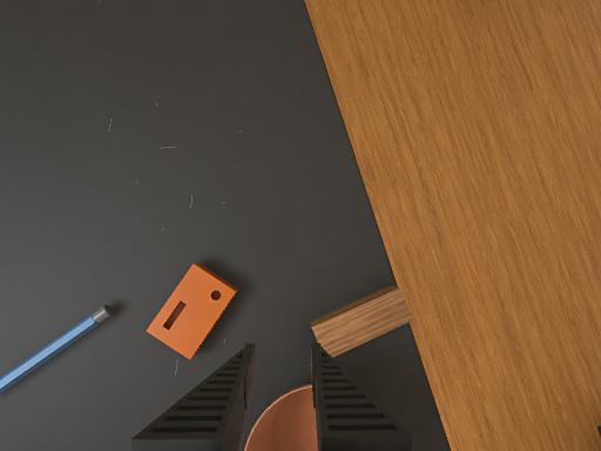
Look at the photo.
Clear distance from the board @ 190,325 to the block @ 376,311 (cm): 6.8 centimeters
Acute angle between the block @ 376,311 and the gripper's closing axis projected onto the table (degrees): 22 degrees
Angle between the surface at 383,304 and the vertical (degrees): 90 degrees
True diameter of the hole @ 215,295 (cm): 0.8 centimeters
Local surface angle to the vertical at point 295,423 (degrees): 90 degrees
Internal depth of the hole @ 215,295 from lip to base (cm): 0.8 centimeters
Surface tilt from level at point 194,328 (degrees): 0 degrees
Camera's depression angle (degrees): 84 degrees
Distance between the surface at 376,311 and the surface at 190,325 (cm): 15.2 centimeters
